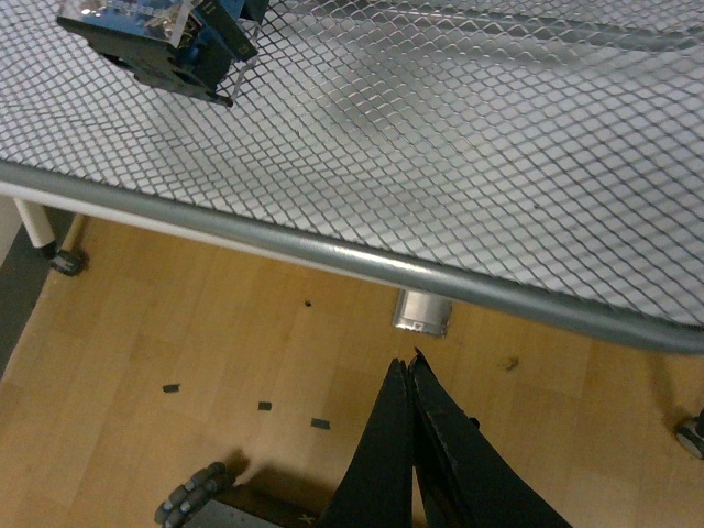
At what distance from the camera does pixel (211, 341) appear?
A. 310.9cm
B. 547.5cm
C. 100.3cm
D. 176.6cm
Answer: C
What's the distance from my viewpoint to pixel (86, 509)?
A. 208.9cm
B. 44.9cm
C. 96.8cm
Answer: C
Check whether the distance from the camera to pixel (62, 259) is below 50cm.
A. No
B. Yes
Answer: A
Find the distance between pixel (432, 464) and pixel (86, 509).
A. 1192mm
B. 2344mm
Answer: A
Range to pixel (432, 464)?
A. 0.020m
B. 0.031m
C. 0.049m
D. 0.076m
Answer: D
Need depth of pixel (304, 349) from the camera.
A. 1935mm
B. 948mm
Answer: B
